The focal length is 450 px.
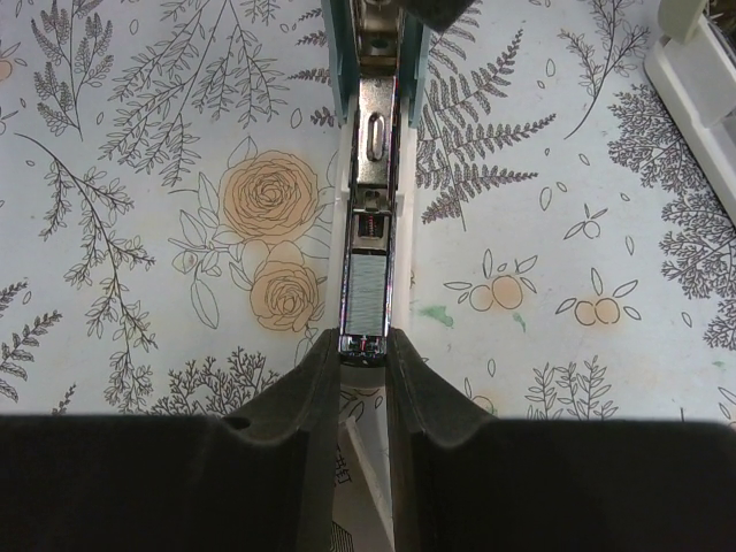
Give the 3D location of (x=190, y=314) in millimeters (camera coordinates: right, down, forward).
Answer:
(-67, 13, 169)

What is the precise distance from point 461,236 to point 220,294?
94 millimetres

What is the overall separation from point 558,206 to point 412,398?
4.72 inches

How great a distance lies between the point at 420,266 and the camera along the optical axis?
0.170 metres

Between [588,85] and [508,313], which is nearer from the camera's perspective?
[508,313]

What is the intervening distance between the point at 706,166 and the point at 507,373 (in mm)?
111

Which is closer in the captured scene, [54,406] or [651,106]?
[54,406]

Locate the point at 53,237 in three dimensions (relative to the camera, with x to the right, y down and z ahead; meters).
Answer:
(-0.125, -0.017, 0.178)

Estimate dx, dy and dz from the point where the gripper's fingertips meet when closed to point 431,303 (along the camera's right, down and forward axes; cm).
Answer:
(2.5, -1.1, 1.7)

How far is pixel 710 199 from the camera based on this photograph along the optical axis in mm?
172

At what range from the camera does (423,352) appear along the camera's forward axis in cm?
16.2

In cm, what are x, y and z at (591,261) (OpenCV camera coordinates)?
(8.3, -0.7, 16.8)

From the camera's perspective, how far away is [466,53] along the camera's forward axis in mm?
192

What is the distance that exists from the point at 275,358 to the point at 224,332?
2.1 centimetres

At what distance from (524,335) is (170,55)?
0.620 ft

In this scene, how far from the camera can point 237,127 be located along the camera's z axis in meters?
0.187

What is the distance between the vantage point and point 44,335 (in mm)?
169

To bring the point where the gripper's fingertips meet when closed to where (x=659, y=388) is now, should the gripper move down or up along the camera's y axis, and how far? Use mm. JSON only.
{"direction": "down", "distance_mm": 18}

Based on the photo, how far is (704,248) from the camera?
0.168 metres

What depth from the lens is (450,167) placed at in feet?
0.588

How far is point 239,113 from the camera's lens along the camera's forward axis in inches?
7.42

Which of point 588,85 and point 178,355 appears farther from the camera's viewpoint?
point 588,85

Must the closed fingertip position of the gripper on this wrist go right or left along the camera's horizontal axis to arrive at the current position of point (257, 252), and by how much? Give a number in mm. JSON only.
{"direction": "left", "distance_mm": 41}

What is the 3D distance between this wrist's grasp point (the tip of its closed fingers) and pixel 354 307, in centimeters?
1.1

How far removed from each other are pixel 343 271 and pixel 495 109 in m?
0.097
